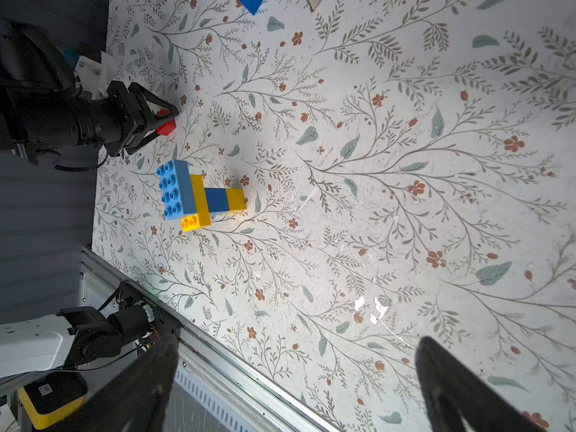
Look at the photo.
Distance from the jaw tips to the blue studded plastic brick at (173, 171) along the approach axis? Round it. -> 8 inches.
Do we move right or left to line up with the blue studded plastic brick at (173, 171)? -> Left.
